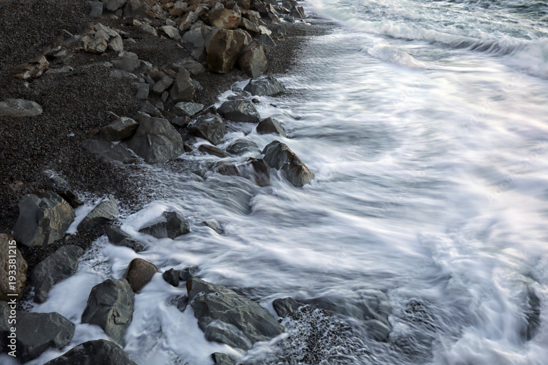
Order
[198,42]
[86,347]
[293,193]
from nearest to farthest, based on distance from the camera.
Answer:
[86,347] < [293,193] < [198,42]

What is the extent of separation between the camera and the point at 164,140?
3797 millimetres

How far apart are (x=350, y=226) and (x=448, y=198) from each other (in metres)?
1.15

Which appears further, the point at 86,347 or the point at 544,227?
the point at 544,227

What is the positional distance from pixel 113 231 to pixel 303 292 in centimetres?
152

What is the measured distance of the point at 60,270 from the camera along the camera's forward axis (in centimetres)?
248

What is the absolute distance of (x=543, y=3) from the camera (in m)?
9.12

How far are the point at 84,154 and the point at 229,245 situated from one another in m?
1.76

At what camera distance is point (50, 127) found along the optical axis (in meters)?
3.68

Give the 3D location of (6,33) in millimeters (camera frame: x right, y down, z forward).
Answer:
(-3762, -2107, 5074)

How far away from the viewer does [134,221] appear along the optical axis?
298 centimetres

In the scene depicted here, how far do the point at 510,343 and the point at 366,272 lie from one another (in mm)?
976

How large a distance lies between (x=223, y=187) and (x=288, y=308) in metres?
1.52

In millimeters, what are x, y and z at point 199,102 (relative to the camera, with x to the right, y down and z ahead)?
(-1006, -1084, 4848)

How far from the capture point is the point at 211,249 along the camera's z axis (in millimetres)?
2863

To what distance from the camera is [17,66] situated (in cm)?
440

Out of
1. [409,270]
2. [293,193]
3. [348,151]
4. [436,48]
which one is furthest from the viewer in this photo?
[436,48]

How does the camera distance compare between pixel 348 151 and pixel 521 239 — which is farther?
pixel 348 151

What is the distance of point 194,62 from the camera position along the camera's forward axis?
549 centimetres

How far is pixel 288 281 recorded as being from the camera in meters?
2.66

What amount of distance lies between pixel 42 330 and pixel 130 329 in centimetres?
47

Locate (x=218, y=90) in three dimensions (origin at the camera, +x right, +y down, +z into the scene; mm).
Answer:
(-810, -1341, 5246)

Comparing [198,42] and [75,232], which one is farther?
[198,42]
